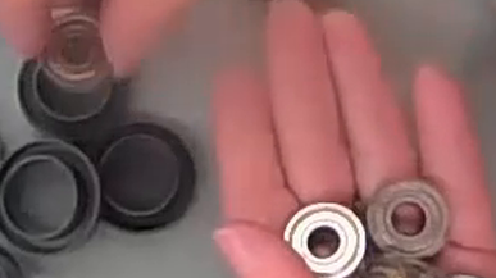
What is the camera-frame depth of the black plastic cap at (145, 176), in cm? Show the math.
Opposite edges: (145, 121), (145, 231)
Physical size across the view ≈ 3.2 cm
Apparent size = 231 - 121 = 110 px
Focal length ≈ 1020 px
Distance = focal length · physical size / apparent size = 1020 · 3.2 / 110 = 29.7 cm
